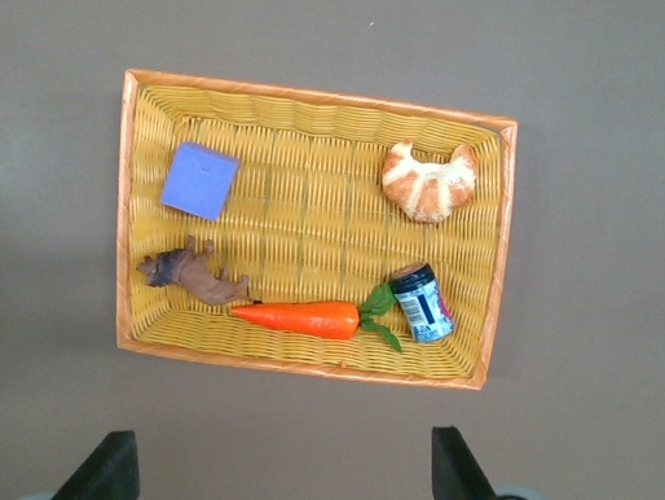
- What is the depth value of the spot at (437, 14)? Roughly is fine.
- 0.55 metres
- Give the depth of the spot at (498, 86) relative to the camera. Roughly is fine.
- 0.56 metres
- What is the depth value of the spot at (506, 407)? Roughly is fine.
- 0.60 metres
- Work out how far the spot at (646, 391) is from the camera's viewpoint. Roughly is fine.
- 0.61 metres
- camera to the spot at (315, 31) distance pls
Roughly is fine.
- 0.55 metres
